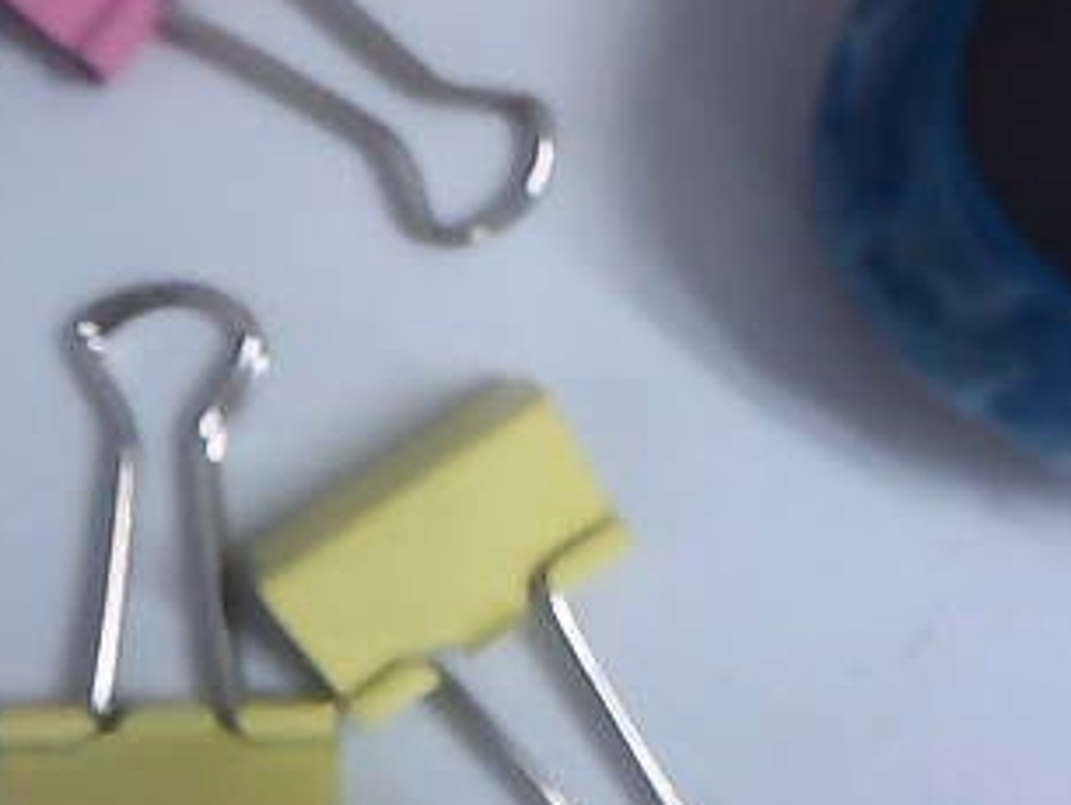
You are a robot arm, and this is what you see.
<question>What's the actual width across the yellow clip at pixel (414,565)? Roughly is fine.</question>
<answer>Just about 17 mm.</answer>
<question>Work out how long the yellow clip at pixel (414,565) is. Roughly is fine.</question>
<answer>It measures roughly 26 mm.</answer>
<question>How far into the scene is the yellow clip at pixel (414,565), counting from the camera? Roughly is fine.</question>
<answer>I'd say 119 mm.</answer>
